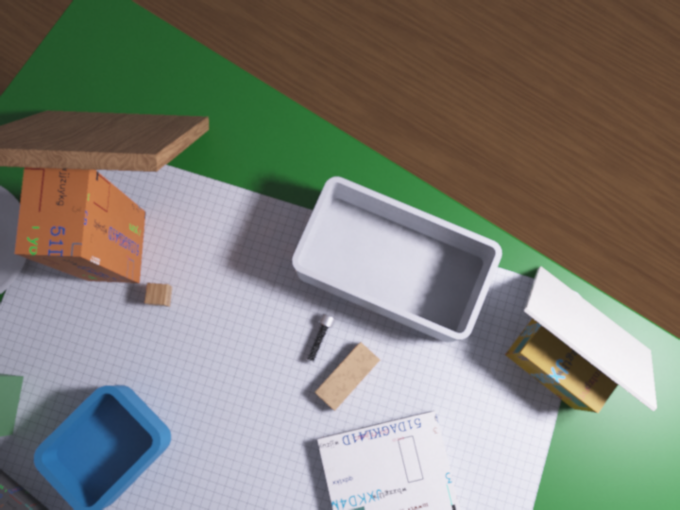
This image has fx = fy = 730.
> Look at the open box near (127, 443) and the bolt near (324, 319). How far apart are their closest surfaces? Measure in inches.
approximately 6.0 in
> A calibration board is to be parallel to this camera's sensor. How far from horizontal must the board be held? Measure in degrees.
approximately 9 deg
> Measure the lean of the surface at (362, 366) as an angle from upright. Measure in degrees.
approximately 90 deg
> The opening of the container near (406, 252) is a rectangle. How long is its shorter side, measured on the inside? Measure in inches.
approximately 3.5 in
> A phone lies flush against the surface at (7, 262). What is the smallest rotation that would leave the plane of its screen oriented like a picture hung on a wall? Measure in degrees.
approximately 71 deg
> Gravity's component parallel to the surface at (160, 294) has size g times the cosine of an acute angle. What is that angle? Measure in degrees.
approximately 90 deg
